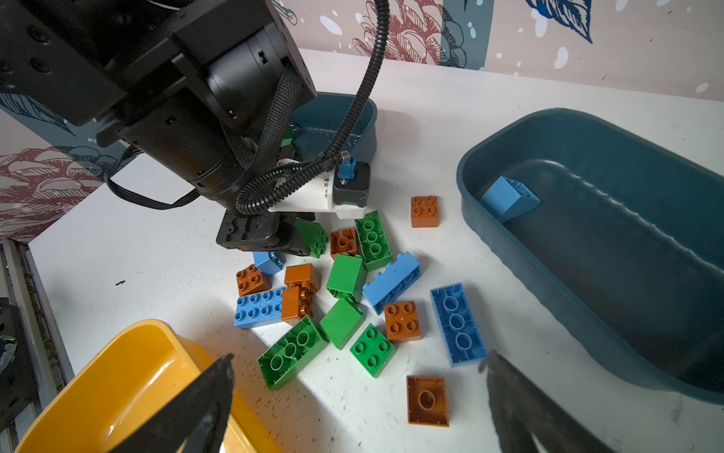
### Which one's nearer, the surface at [542, 369] or the light blue brick at [509, 198]?
surface at [542, 369]

### Is the camera more than 16in away from the surface at [337, 409]? Write 1 for yes and 0 for no.
0

### Of the lone upside-down brown square at [427, 400] and the surface at [60, 303], which is a longer way from the camera?
surface at [60, 303]

### For this image, determine the depth of the surface at [503, 237]. I need it in inches. No need to be exact. Leave out the unit.
9

### depth of the surface at [272, 233]
I need it in inches. No need to be exact. Leave out the unit.
9

### From this vantage point, how far off is the surface at [478, 87]? I need it in inches. No need to be exact. Leave out the unit.
17

